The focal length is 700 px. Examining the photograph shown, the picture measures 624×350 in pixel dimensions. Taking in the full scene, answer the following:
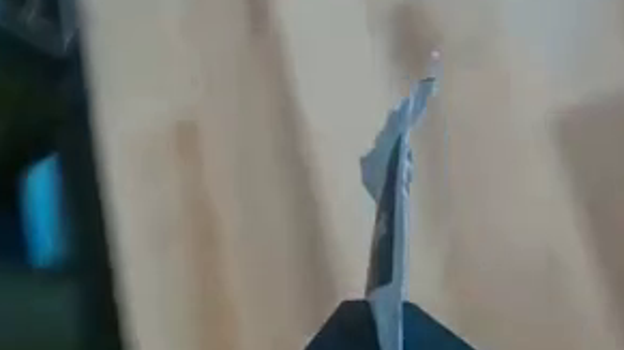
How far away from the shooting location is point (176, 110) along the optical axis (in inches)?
12.09

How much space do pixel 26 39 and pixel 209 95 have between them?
80 millimetres

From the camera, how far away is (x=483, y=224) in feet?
0.824

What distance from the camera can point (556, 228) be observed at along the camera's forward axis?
242mm

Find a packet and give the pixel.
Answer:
(393, 209)

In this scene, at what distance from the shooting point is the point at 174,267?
0.957 ft

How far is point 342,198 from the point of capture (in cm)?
27.3

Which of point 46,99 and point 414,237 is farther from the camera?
point 46,99

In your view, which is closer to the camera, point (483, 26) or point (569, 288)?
point (569, 288)

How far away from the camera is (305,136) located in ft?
0.929

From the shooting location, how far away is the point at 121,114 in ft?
1.040

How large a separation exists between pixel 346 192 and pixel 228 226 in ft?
0.171

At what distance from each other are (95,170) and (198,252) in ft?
0.218

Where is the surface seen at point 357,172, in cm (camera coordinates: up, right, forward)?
(0.1, 1.8, 27.3)

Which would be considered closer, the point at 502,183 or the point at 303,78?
the point at 502,183

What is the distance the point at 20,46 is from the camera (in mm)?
297

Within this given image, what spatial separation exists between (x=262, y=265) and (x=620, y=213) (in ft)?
0.441

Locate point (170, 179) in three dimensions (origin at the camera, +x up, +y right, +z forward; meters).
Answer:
(-0.002, -0.061, 0.301)
